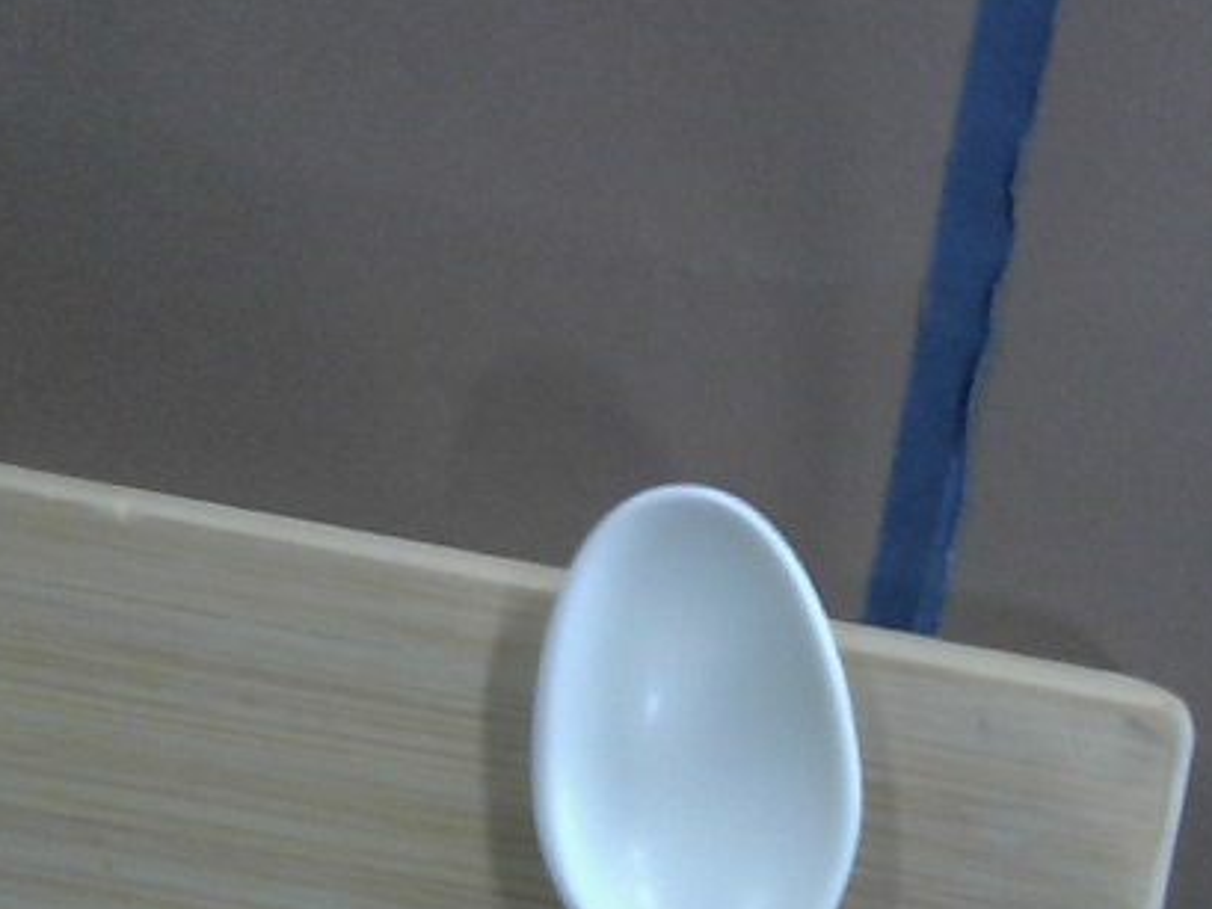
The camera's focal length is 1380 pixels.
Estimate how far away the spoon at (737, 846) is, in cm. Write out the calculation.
Actual span ≈ 3.2 cm
Edges: (543, 846), (854, 846)
Span in pixels = 854 − 543 = 311 px
Distance from the camera = focal length × actual span / span in pixels = 1380 × 3.2 / 311 = 14.2 cm
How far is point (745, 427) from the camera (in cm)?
16.7
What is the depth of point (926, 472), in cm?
16.7
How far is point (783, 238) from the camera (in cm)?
16.8
